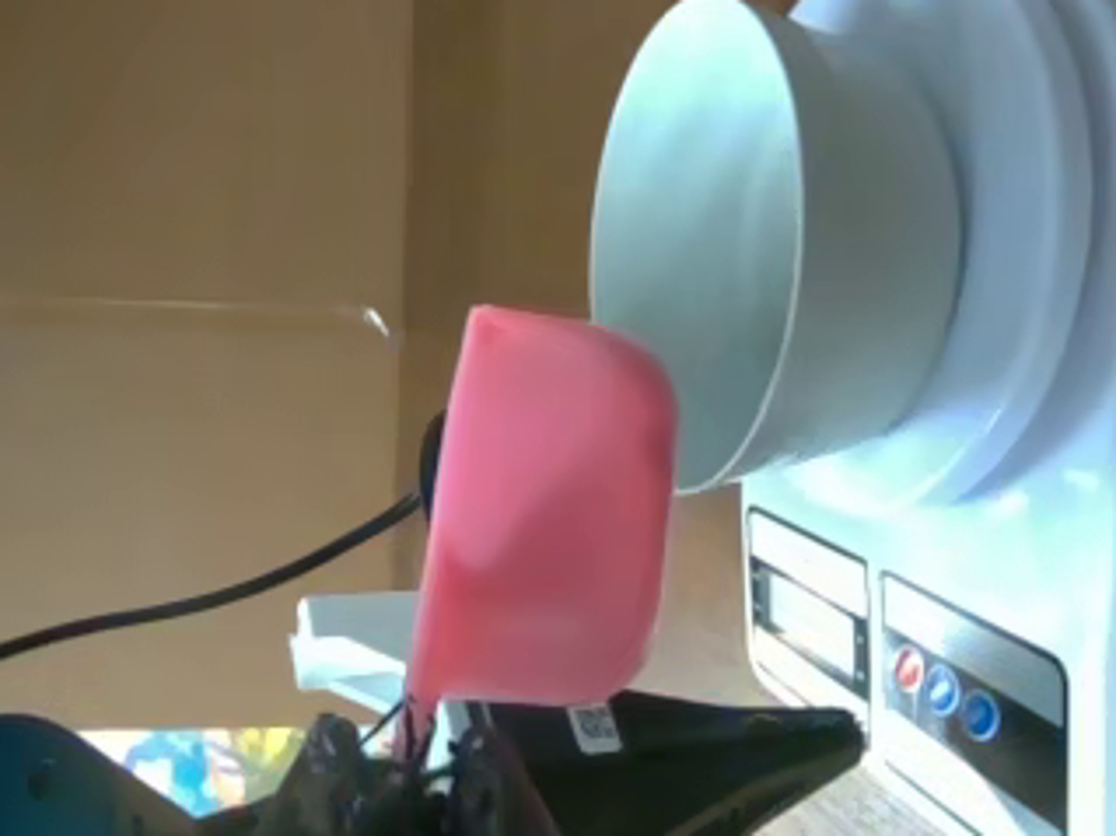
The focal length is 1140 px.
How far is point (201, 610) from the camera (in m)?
1.07
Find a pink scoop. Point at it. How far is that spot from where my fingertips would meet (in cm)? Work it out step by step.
Where the fingertips would meet: at (428, 783), depth ≈ 9.5 cm
Pink scoop: at (554, 487), depth ≈ 10.3 cm
Forward = object depth - fingertip depth = 10.3 - 9.5 = 0.8 cm
Right of the fingertips ≈ 1.1 cm
Down from the fingertips ≈ -2.4 cm
Straight-line distance = sqrt(forward^2 + right^2 + down^2) = sqrt(0.8^2 + 1.1^2 + (-2.4)^2) = 2.8 cm
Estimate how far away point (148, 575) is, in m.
1.07
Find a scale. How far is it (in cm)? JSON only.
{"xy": [949, 543], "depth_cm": 27.0}
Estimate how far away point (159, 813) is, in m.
0.23
